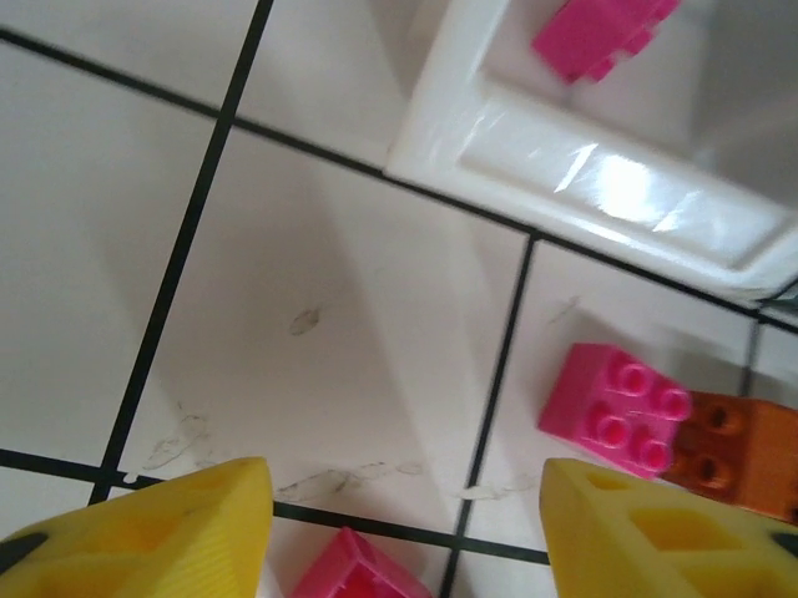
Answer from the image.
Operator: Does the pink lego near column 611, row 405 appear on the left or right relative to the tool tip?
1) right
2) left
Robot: 1
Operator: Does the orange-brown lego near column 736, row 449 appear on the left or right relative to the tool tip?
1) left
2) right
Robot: 2
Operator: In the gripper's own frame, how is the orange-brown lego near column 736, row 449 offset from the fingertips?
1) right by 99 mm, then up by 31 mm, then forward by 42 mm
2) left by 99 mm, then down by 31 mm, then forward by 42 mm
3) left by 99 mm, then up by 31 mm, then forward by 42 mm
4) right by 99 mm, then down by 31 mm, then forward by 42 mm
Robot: 4
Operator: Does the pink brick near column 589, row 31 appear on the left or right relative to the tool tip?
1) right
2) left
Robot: 1
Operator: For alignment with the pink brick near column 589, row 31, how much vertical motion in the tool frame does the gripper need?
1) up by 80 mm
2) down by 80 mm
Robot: 1
